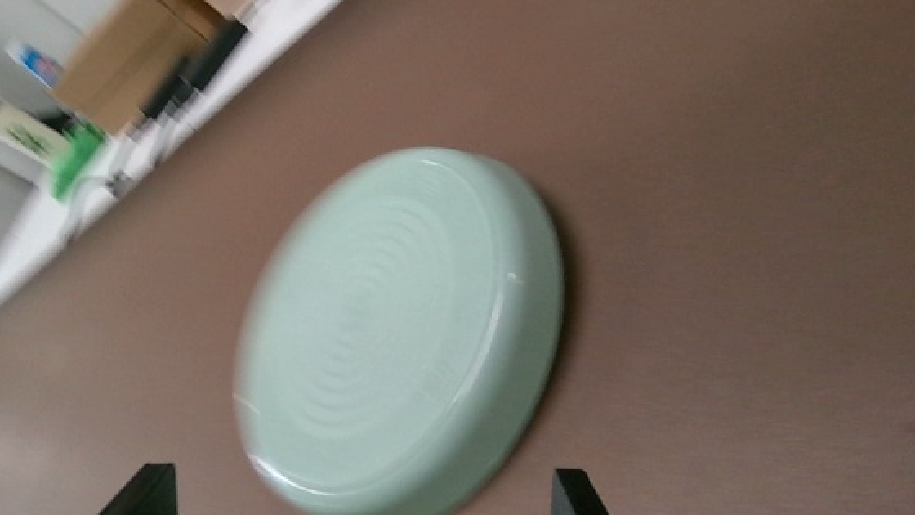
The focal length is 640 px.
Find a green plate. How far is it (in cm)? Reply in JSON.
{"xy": [401, 340], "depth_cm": 25.4}
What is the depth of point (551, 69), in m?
0.332
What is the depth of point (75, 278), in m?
0.781
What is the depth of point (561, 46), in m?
0.336
